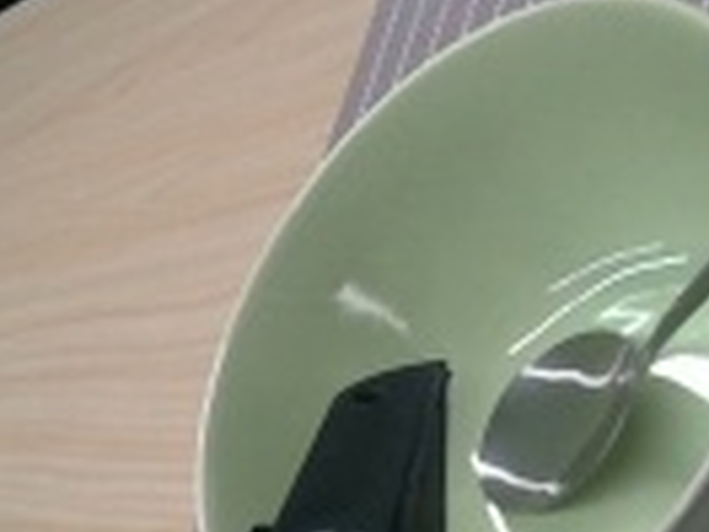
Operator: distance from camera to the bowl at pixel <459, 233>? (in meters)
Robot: 0.237 m
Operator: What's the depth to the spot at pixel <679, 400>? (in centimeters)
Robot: 21.6 cm
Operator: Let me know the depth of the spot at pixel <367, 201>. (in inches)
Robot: 9.3 in
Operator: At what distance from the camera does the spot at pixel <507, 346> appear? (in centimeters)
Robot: 24.1 cm
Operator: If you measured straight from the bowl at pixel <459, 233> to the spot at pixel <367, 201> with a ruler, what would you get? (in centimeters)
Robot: 1.9 cm
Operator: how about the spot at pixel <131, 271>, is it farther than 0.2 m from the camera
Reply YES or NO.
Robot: YES
